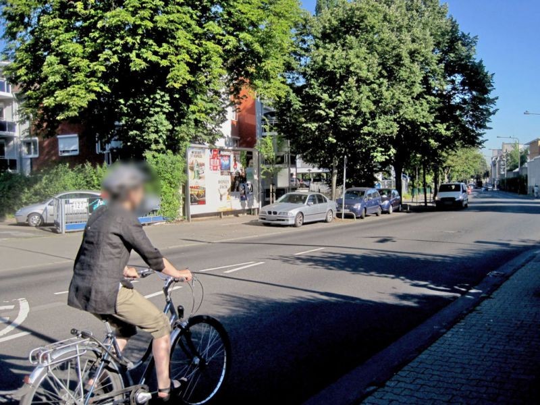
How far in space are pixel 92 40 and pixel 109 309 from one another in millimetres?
18087

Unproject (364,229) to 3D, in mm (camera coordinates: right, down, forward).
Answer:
(3826, 1111, 19953)

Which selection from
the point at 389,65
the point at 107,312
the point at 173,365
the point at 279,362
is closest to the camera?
the point at 107,312

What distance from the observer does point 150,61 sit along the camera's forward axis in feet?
64.1

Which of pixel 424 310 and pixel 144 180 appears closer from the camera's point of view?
pixel 144 180

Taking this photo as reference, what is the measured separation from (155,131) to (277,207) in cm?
620

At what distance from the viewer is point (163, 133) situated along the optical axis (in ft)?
68.8

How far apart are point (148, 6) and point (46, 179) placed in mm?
9409

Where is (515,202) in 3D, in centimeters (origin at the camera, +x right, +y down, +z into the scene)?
(2183, -3, 4369)

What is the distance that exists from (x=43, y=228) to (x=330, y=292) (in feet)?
50.6

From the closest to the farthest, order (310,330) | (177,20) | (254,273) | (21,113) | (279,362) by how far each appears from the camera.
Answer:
(279,362) < (310,330) < (254,273) < (177,20) < (21,113)

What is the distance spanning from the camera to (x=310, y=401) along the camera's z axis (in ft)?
13.0

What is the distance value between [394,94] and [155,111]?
42.6 ft

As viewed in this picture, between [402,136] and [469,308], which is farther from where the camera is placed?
[402,136]

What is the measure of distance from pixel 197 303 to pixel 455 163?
6474 centimetres

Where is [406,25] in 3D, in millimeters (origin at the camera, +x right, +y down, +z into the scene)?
(8472, -10940, 30438)

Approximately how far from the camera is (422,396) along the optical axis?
3.87 meters

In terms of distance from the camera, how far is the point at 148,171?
366cm

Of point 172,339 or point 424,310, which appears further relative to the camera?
point 424,310

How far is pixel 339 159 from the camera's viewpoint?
27.6 m

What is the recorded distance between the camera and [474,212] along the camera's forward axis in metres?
29.6

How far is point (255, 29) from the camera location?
2212 cm

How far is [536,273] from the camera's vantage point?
9.12 m
